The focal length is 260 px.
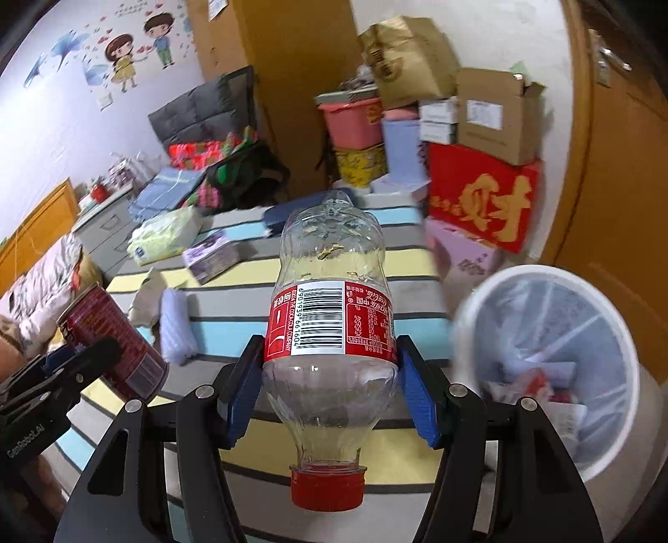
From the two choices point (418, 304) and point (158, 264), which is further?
point (158, 264)

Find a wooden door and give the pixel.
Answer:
(618,187)

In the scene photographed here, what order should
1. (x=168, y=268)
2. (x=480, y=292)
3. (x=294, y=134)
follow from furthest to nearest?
(x=294, y=134) → (x=168, y=268) → (x=480, y=292)

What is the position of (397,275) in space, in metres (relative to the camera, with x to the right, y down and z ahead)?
(0.075, -0.002, 0.268)

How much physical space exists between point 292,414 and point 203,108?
913 millimetres

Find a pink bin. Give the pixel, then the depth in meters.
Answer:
(355,121), 0.828 meters

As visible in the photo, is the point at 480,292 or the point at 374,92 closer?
the point at 480,292

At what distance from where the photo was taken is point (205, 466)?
45mm

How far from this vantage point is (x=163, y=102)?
103.9cm

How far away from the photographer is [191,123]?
2.246ft

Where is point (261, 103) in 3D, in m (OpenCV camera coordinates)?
(-0.243, -0.636, 0.768)

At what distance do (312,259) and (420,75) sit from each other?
2.553 feet

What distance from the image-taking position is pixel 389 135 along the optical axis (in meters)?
0.829

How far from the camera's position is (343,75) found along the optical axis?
2.854 ft

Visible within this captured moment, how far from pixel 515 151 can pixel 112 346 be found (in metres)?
0.830

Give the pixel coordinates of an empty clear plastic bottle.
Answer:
[329,317]

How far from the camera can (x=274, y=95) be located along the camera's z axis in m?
0.777

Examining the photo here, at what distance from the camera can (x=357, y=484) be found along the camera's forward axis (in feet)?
0.236

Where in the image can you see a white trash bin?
(555, 368)

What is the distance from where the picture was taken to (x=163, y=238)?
14.51 inches

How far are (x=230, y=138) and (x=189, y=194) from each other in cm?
20.9
